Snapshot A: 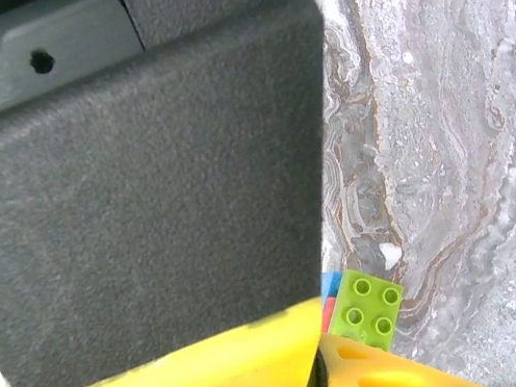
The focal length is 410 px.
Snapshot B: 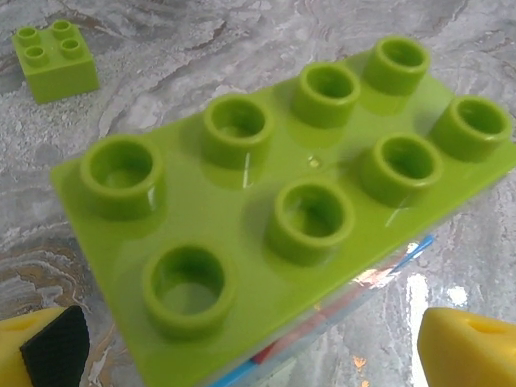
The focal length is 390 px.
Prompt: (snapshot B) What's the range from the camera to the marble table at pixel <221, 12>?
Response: Relative to the camera, the marble table at pixel <221, 12> sits at a depth of 253 mm.

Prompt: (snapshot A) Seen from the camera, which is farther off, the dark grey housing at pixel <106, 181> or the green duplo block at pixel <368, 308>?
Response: Of the dark grey housing at pixel <106, 181> and the green duplo block at pixel <368, 308>, the one farther from the camera is the green duplo block.

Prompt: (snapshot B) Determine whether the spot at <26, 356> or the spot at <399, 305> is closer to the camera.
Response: The spot at <26, 356> and the spot at <399, 305> differ in depth, and the closer of them is the spot at <26, 356>.

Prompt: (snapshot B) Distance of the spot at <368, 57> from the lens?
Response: The spot at <368, 57> has a depth from the camera of 70 mm.

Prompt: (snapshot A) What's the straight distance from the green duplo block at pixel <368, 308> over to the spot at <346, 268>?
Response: The straight-line distance between the green duplo block at pixel <368, 308> and the spot at <346, 268> is 111 mm.

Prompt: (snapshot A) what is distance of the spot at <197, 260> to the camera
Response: The distance between the lens and the spot at <197, 260> is 45 mm.

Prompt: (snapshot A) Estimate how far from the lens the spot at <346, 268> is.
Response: The image puts the spot at <346, 268> at a depth of 330 mm.

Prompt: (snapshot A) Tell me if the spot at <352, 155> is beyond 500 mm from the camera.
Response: No

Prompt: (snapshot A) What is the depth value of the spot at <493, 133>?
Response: From the lens, the spot at <493, 133> is about 371 mm away.

